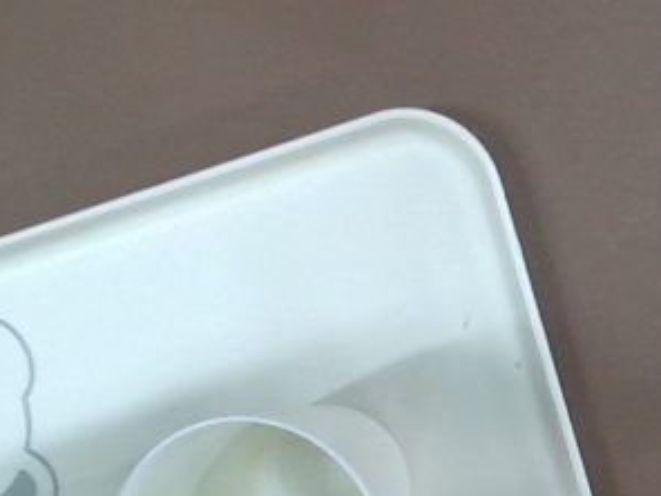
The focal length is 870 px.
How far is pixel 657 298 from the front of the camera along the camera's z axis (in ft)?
0.91

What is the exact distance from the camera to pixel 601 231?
28.3 centimetres

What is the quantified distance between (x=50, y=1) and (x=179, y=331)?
12.7cm

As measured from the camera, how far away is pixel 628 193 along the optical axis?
281 millimetres

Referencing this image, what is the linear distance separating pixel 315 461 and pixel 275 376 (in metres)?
0.03

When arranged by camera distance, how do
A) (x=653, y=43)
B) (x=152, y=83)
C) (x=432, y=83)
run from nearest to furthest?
(x=653, y=43) → (x=432, y=83) → (x=152, y=83)

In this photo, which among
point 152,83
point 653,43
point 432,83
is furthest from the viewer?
point 152,83

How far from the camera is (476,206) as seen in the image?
0.957 feet

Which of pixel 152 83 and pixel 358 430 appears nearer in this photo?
pixel 358 430

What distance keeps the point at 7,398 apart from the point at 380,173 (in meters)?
0.16

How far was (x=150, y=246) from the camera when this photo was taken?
1.065 ft

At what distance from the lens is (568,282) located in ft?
0.94

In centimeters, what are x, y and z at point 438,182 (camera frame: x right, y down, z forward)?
(3.7, -2.2, 29.5)

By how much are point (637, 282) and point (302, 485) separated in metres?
0.14

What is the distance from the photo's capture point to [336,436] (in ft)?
0.91

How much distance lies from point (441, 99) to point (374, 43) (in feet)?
0.10

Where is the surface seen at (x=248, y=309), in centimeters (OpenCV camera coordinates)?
(-2.8, 2.2, 31.4)

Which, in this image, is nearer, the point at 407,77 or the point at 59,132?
the point at 407,77

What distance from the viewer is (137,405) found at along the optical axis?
0.33 m

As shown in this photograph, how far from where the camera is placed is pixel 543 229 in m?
0.29

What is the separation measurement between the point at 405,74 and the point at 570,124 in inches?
2.33

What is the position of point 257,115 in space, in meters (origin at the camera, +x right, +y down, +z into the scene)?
(-0.024, -0.046, 0.317)

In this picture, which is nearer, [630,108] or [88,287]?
[630,108]
